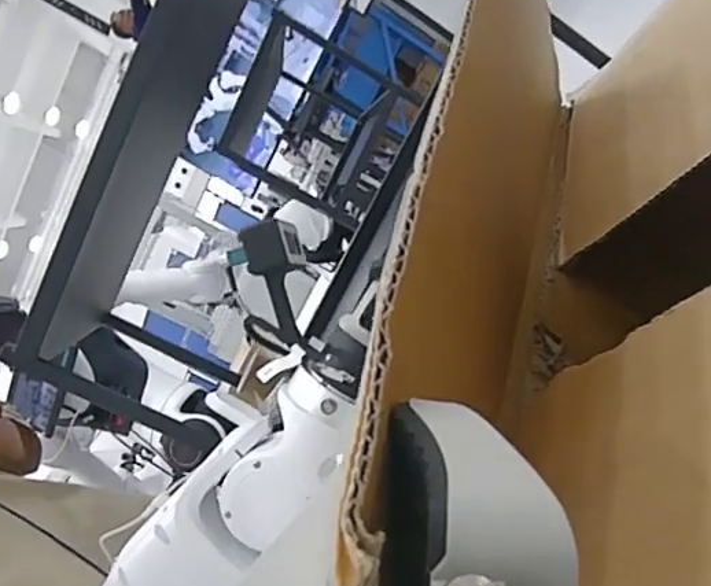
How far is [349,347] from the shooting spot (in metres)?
0.464

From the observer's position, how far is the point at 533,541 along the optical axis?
0.097m

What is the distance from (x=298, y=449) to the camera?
46.1 cm

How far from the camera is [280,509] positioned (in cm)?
46.4

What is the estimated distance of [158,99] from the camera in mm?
825

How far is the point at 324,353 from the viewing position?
0.471 meters
